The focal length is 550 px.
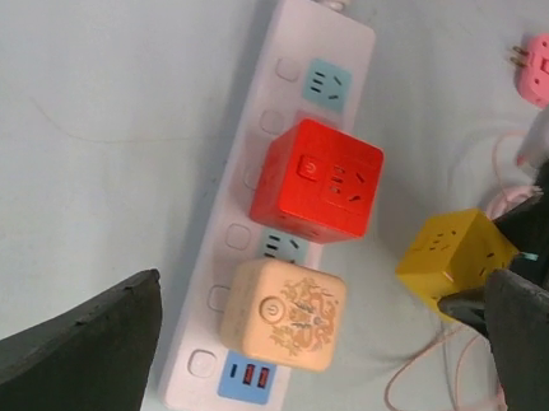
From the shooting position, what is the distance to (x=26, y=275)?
0.357 meters

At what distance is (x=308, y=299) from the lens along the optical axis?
312mm

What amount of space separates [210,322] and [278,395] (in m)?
0.066

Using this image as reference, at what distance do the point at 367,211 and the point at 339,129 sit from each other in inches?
3.50

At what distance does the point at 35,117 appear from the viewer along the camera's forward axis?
0.371 m

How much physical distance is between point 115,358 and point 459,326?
373mm

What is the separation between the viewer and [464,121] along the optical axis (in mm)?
465

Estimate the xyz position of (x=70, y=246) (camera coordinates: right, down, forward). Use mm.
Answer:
(-130, 26, 366)

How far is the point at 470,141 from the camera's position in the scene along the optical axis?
1.525 ft

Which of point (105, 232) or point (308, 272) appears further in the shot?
point (105, 232)

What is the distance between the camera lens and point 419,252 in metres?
0.383

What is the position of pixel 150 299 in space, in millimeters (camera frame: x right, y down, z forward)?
(-31, 24, 143)

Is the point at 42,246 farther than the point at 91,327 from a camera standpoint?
Yes

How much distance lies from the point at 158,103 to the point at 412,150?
20.3 centimetres

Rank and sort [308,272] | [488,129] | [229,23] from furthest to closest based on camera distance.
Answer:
[488,129]
[229,23]
[308,272]

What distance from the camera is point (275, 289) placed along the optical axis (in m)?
0.306

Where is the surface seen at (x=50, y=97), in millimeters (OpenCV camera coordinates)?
(-146, -71, 375)

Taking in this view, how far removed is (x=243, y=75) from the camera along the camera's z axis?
1.362 ft

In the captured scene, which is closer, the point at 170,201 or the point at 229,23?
the point at 170,201

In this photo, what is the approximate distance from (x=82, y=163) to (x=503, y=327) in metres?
0.313

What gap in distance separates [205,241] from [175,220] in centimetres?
3.2

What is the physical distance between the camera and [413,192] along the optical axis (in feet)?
1.448

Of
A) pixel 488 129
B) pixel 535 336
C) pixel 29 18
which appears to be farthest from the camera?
pixel 488 129
